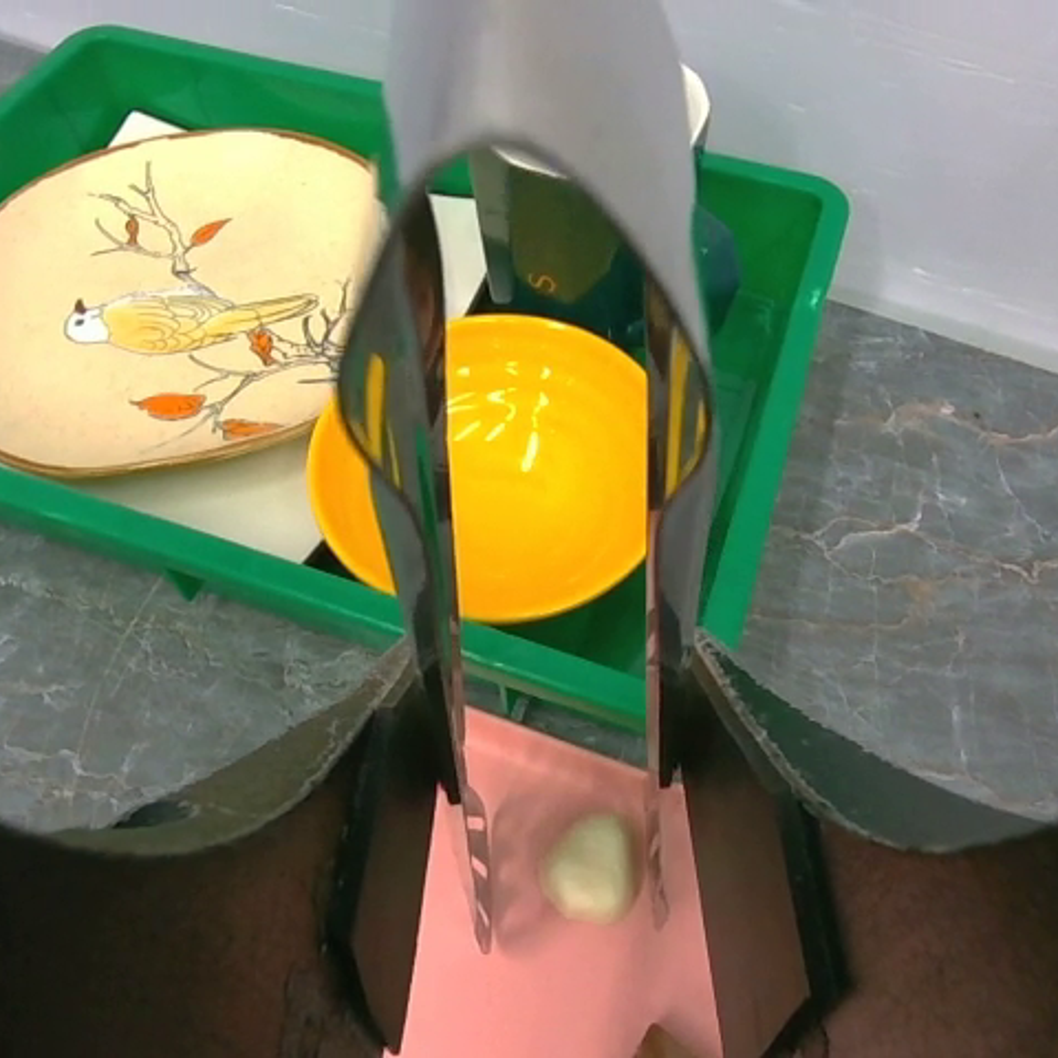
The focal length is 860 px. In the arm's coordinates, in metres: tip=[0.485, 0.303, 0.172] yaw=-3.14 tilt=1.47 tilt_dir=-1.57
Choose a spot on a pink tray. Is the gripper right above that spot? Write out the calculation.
Pink tray: pixel (563, 990)
Where the gripper would land: (555, 854)
Offset right in the image ≈ 0.003 m
Offset up in the image ≈ -0.036 m
Image right, in the arm's axes = (cos(yaw), sin(yaw)) = (cos(-3.14), sin(-3.14)) = (-1.000, -0.002)
Image up, in the arm's axes = (-sin(yaw), cos(yaw)) = (0.002, -1.000)
Move = offset right · image right + offset up · image up = 0.003 · (-1.000, -0.002) + (-0.036) · (0.002, -1.000) = (-0.003, 0.036) m
Target = tip + move = (0.485, 0.303) + (-0.003, 0.036) = (0.482, 0.339) m
Distance to move = √((-0.003)² + 0.036²) = 0.036 m
Lined up (within 0.02 m)? 0.036 ≥ 0.02, so no
